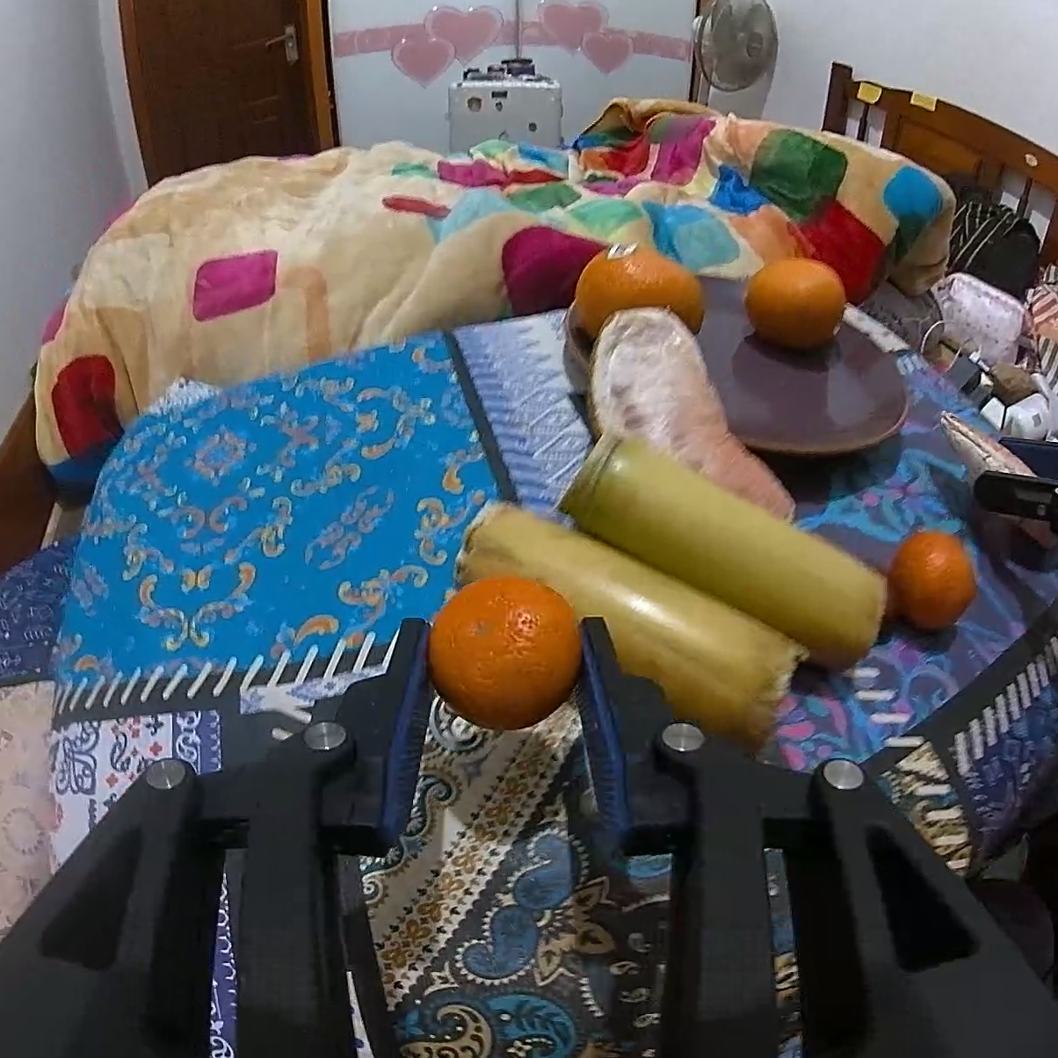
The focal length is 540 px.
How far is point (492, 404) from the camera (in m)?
0.260
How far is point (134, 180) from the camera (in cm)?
178.3
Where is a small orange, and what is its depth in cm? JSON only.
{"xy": [506, 643], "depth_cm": 10.1}
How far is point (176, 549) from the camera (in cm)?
19.9
